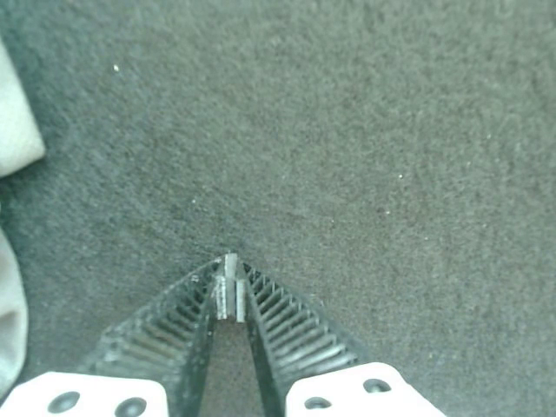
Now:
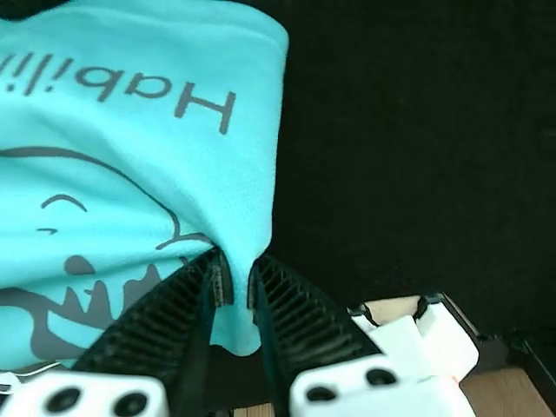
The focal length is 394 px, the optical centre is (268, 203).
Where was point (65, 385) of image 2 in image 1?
on the gripper
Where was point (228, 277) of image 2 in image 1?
moved
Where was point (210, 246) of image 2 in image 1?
moved
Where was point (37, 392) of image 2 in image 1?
on the gripper
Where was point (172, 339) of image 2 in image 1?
on the gripper
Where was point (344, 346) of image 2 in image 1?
on the gripper
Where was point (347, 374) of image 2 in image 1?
on the gripper
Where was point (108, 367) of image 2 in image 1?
on the gripper
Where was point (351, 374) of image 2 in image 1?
on the gripper
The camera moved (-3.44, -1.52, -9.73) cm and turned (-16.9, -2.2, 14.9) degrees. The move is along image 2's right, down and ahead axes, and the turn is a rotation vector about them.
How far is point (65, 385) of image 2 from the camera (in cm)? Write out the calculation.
In image 1: it moves with the camera, so can't triangulate
Depth by eye: about 7.3 cm
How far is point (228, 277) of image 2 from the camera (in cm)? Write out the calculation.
In image 1: it moved, so can't triangulate
Depth by eye: about 12.8 cm
